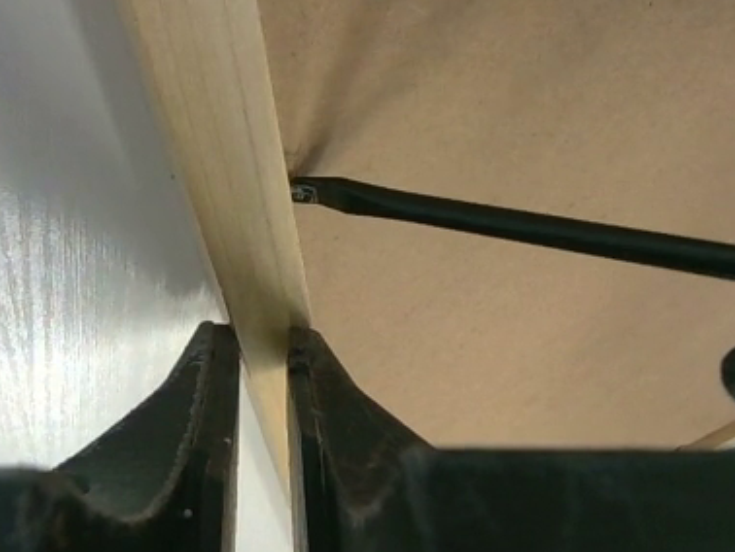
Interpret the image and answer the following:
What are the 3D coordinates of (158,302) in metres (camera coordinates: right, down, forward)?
(-0.040, 0.005, 0.142)

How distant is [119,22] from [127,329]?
0.216 ft

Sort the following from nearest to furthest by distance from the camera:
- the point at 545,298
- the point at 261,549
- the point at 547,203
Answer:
the point at 547,203, the point at 545,298, the point at 261,549

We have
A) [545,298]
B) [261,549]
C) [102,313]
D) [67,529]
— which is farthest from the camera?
[261,549]

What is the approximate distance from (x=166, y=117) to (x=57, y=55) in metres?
0.02

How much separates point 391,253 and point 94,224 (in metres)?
0.06

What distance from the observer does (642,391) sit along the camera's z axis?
0.30 meters

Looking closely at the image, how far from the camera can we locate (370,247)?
0.504 ft

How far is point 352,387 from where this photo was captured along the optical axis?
0.350 ft

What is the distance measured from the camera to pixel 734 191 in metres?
0.20

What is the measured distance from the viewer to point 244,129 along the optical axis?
0.368ft

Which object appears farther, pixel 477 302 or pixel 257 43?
pixel 477 302

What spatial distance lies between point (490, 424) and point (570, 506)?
223mm

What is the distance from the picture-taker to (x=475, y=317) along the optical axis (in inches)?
7.66

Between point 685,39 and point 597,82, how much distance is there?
0.02m

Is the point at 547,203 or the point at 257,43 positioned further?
the point at 547,203

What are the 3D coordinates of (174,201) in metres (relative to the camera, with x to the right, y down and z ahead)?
(-0.032, -0.012, 0.125)

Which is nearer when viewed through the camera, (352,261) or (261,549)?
(352,261)

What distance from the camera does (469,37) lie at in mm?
124

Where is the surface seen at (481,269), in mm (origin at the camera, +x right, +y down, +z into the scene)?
(26, -2, 179)

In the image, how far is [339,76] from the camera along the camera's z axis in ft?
0.39

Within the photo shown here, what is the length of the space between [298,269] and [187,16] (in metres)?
0.06

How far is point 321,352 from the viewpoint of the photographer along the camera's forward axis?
123 millimetres
